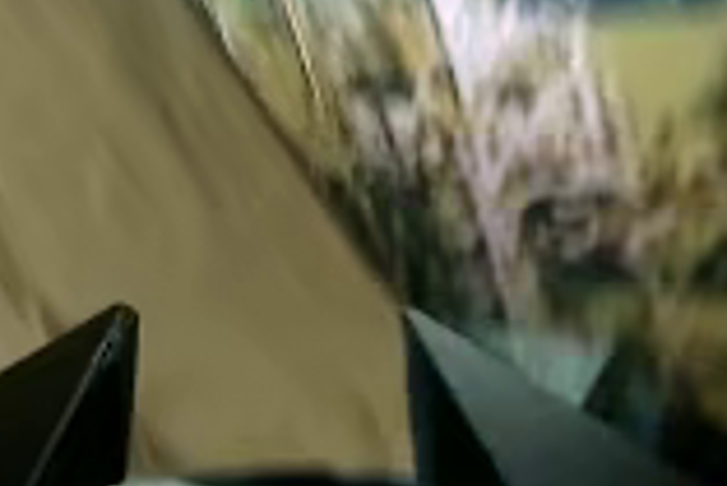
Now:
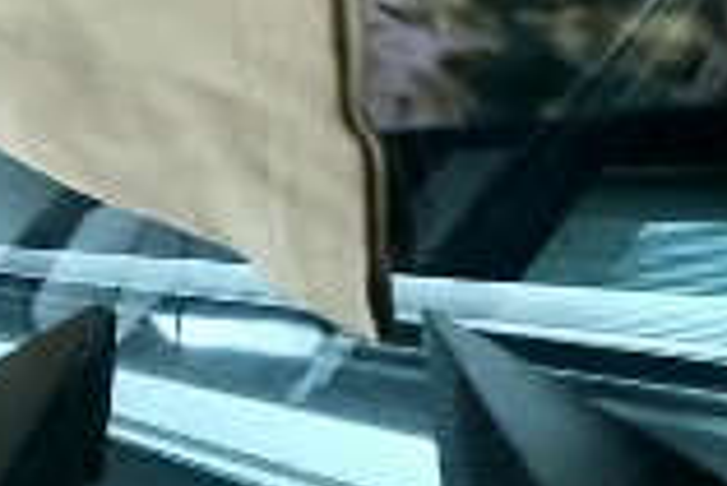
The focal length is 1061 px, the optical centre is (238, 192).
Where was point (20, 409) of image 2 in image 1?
on the gripper
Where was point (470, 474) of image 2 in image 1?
on the gripper
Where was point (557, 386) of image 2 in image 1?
on the gripper
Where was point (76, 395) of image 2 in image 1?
on the gripper
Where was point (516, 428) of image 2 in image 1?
on the gripper
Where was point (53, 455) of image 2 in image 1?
on the gripper
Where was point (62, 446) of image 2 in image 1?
on the gripper
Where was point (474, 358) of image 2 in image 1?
on the gripper
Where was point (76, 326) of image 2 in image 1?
on the gripper
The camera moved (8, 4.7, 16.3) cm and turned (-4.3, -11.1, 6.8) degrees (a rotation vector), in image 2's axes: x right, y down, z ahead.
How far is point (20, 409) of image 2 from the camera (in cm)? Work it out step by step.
Same point in image 1: it moves with the camera, so can't triangulate
Depth ≈ 12.4 cm
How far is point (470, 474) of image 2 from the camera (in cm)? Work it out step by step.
Same point in image 1: it moves with the camera, so can't triangulate
Depth ≈ 13.9 cm
